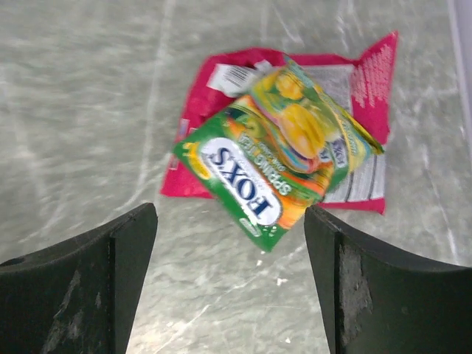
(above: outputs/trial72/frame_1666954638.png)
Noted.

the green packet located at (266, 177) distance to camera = 0.270 meters
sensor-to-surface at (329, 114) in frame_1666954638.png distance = 0.262 meters
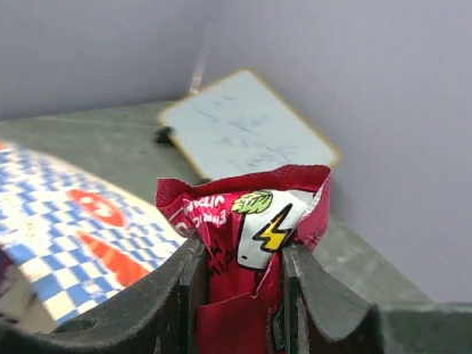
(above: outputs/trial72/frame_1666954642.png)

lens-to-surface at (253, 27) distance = 0.898 meters
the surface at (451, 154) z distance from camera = 0.667 meters
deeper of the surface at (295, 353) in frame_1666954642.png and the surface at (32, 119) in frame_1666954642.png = the surface at (32, 119) in frame_1666954642.png
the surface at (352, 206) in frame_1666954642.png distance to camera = 0.821 meters
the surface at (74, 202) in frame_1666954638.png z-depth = 0.312 meters
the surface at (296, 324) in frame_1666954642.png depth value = 0.090 meters
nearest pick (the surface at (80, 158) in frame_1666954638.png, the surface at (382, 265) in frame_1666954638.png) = the surface at (382, 265) in frame_1666954638.png
